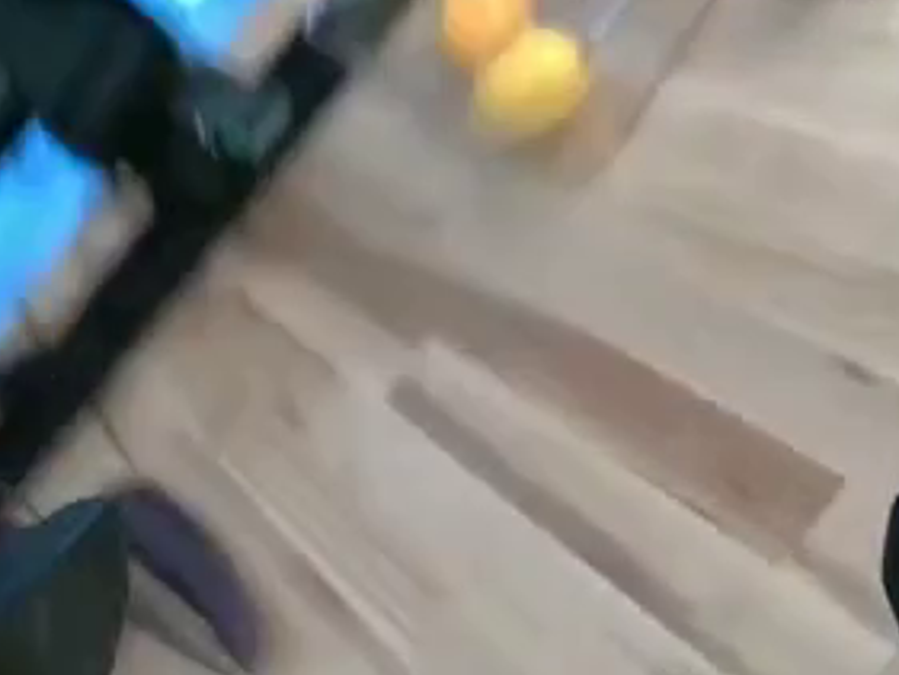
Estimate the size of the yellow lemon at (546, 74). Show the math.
Physical size ≈ 6.3 cm
Opposite edges: (487, 126), (578, 46)
Size in pixels = √((578 − 487)² + (126 − 46)²) = 121 px
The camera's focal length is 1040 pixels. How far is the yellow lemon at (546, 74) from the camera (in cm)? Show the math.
Distance = focal length × physical size / size in pixels = 1040 × 6.3 / 121 = 54.1 cm
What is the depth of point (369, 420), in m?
0.56
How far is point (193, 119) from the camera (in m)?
0.70
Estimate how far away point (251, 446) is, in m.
0.60
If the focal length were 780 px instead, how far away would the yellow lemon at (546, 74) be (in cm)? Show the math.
Distance = focal length × physical size / size in pixels = 780 × 6.3 / 121 = 40.6 cm
